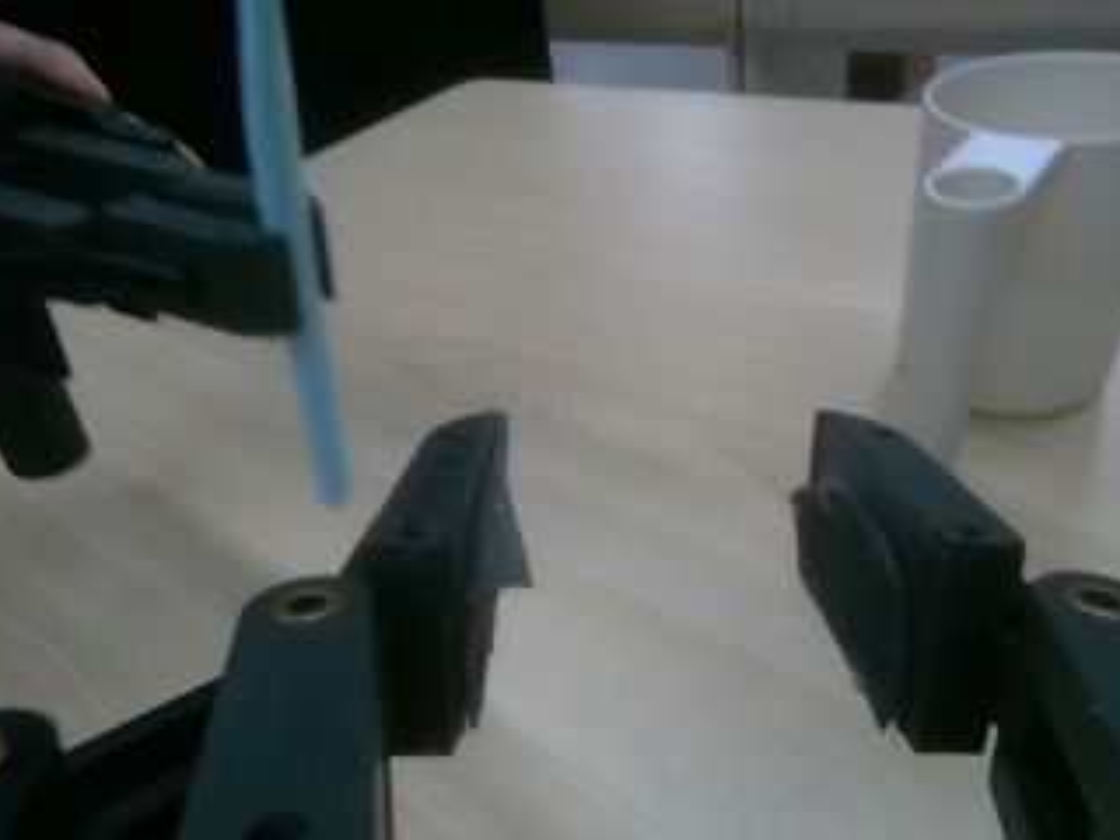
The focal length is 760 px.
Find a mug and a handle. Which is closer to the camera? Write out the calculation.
Mug: at (1051, 99), depth ≈ 24.6 cm
Handle: at (981, 183), depth ≈ 18.6 cm
Compare the depths: 18.6 < 24.6
Closer: handle
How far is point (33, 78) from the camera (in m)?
0.20
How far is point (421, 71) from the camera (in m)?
1.44
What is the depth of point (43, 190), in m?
0.19
